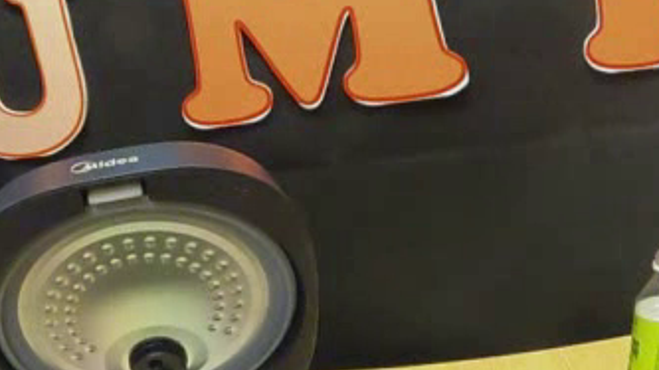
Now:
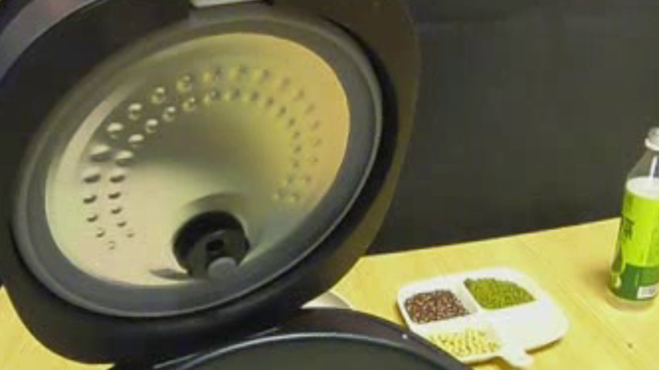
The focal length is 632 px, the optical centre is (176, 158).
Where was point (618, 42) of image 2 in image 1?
[658, 147]
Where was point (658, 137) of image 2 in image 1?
out of view
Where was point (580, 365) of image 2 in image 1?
out of view
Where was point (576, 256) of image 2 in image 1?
out of view
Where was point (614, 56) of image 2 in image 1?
[654, 162]
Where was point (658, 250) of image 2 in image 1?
out of view
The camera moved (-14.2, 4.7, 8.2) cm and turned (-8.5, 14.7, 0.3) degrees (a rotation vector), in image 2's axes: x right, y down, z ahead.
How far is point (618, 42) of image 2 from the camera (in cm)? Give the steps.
Same point in image 1: (658, 147)
Lens distortion: too large to triangulate
Depth ≈ 63.8 cm
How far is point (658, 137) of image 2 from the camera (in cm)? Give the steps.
Same point in image 1: out of view, so can't triangulate
Depth ≈ 48.8 cm
